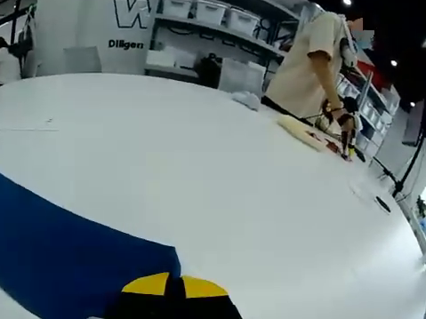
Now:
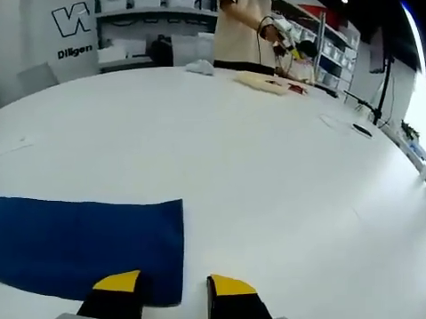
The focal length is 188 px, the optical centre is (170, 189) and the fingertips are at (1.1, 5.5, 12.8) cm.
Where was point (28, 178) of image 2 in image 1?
[40, 167]
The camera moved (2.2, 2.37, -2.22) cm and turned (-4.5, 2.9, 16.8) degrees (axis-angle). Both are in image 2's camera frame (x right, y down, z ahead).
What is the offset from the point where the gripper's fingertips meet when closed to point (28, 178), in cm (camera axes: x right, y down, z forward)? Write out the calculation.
Match in image 1: (40, 167)
Lens distortion: too large to triangulate
Depth: about 20.1 cm
Right of the camera: about -19.2 cm
Down from the camera: about -1.6 cm
Offset = (right, down, depth) - fingertips = (-19.2, -1.6, 20.1) - (1.1, 5.5, 12.8) = (-20.3, -7.1, 7.3) cm
Is that point where the fingertips would close? no
